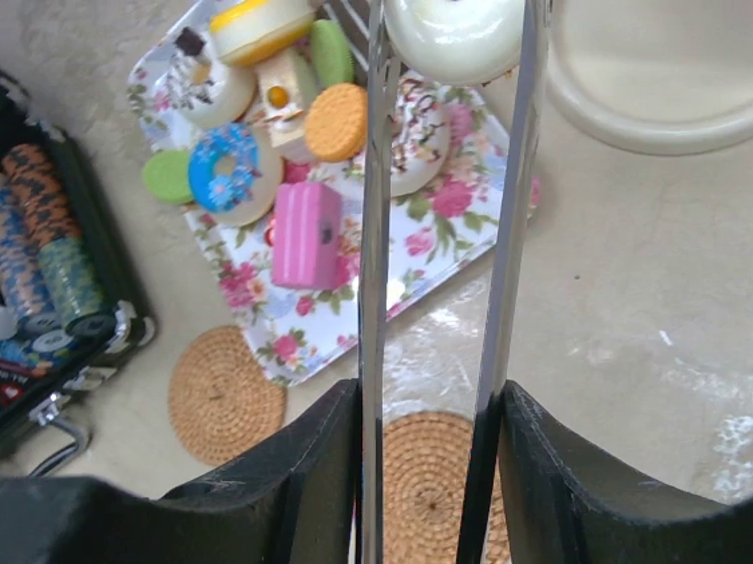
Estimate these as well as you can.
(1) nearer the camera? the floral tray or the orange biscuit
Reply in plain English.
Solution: Of the floral tray and the orange biscuit, the shallower in depth is the orange biscuit.
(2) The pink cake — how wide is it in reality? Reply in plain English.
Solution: To fit around the pink cake, the fingers should spread 3.9 cm.
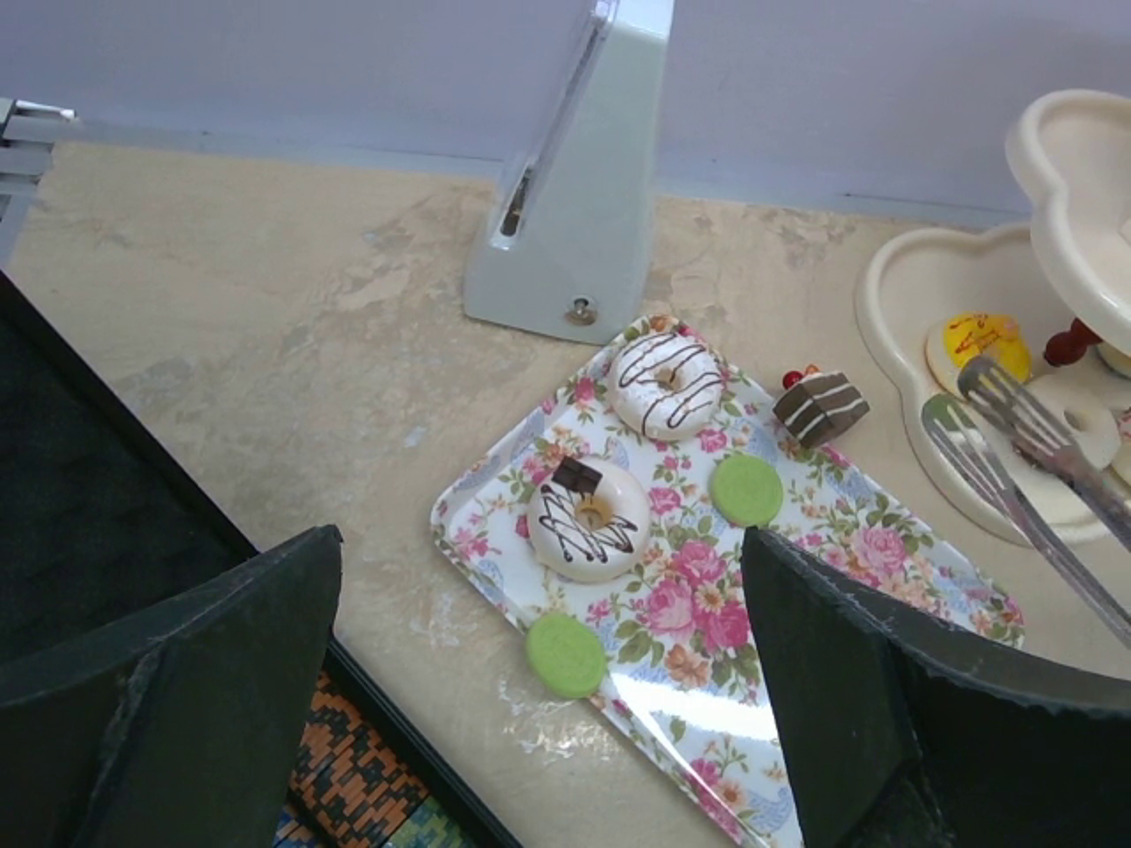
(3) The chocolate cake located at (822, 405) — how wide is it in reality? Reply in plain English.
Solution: To fit around the chocolate cake located at (822, 405), the fingers should spread 4.0 cm.
